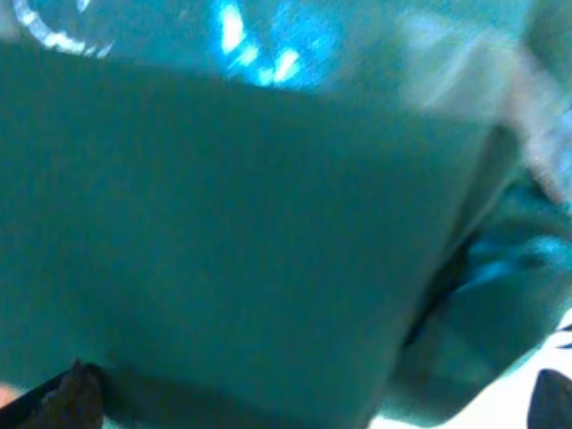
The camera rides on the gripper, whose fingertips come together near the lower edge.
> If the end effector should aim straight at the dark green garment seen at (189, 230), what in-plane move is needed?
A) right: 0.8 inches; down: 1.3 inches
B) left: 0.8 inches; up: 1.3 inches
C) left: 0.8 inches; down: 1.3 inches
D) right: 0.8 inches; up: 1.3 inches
B
